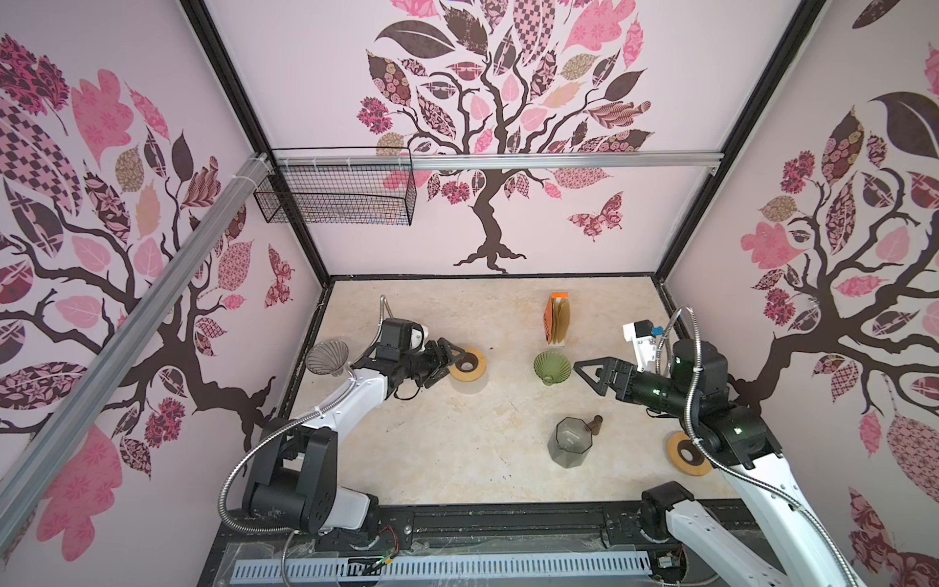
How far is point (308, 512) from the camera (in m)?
0.425
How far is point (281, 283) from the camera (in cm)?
100.7
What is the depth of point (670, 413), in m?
0.566
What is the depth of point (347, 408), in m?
0.519
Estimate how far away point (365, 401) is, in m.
0.571
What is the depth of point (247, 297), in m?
0.851
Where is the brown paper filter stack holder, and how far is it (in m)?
(557, 309), 1.045 m
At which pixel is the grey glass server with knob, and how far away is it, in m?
(570, 441), 0.920 m
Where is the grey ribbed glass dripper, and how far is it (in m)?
(324, 358), 0.968 m
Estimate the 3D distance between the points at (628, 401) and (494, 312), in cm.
59.4
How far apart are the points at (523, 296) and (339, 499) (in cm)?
80.1
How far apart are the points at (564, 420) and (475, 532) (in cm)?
30.6
